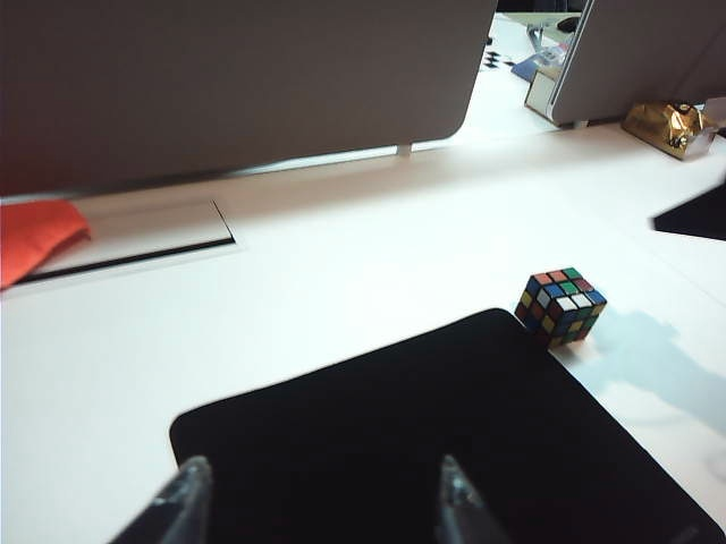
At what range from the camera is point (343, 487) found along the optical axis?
0.40m

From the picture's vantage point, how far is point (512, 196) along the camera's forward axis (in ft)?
2.55

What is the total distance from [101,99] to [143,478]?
39.4cm

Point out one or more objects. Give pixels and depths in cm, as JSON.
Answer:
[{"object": "gold wrapper", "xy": [664, 119], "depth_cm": 97.5}, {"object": "cube", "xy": [559, 306], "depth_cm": 51.3}]

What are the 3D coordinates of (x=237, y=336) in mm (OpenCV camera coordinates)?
(-131, 61, 500)

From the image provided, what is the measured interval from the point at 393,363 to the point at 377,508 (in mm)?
141

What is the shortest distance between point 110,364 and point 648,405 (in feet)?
1.66

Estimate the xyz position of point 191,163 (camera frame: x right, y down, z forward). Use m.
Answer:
(-0.230, -0.139, 0.654)

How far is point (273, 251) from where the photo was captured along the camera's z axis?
60.4 cm

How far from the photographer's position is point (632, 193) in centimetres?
84.0

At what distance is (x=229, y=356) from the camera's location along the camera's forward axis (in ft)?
1.58

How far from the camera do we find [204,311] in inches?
20.43

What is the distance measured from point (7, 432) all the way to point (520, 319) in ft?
1.59

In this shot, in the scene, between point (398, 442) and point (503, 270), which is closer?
point (398, 442)

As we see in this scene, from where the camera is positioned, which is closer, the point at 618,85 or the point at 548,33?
the point at 618,85

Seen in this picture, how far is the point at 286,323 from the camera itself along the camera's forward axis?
52.0 centimetres

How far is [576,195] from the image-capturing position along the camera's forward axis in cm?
80.8

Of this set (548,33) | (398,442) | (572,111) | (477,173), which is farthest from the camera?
(548,33)
